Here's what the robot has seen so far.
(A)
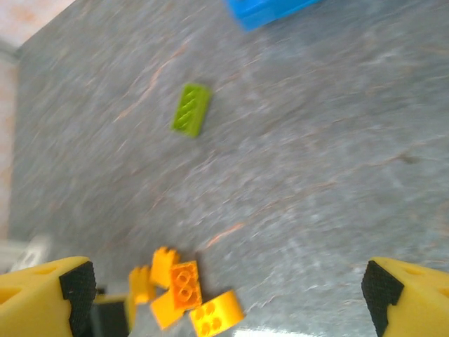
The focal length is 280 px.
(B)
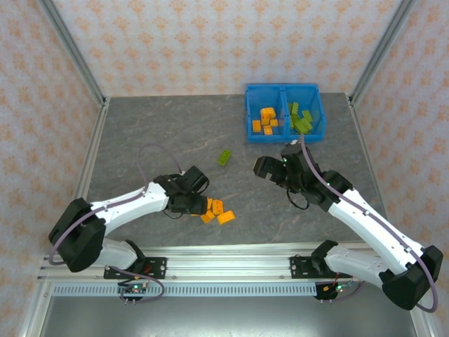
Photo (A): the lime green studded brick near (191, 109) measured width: 3.9 centimeters
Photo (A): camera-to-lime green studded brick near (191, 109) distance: 35.2 centimeters
